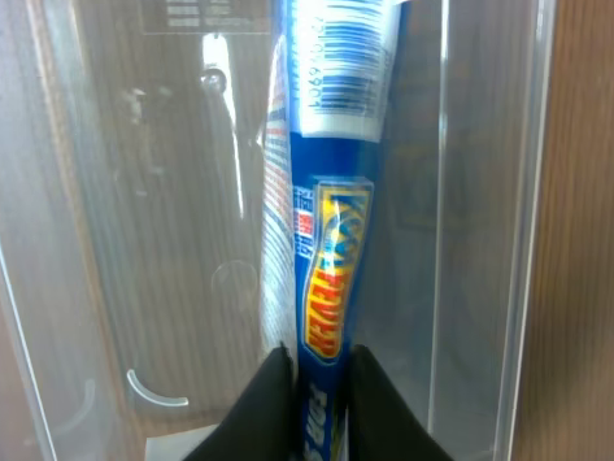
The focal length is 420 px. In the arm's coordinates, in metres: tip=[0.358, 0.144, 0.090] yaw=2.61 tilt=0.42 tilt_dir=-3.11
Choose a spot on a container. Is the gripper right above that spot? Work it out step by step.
Container: pixel (87, 96)
Where the gripper would land: (239, 259)
Offset right in the image ≈ -0.055 m
Offset up in the image ≈ 0.068 m
Image right, in the arm's axes = (cos(yaw), sin(yaw)) = (cos(2.61), sin(2.61)) = (-0.862, 0.507)
Image up, in the arm's axes = (-sin(yaw), cos(yaw)) = (-0.507, -0.862)
Move = offset right × image right + offset up × image up = -0.055 × (-0.862, 0.507) + 0.068 × (-0.507, -0.862) = (0.013, -0.087) m
New position = tip + move = (0.358, 0.144) + (0.013, -0.087) = (0.371, 0.057) m
Distance to move = √(0.013² + (-0.087)²) = 0.088 m
Lined up (within 0.02 m)? 0.088 ≥ 0.02, so no
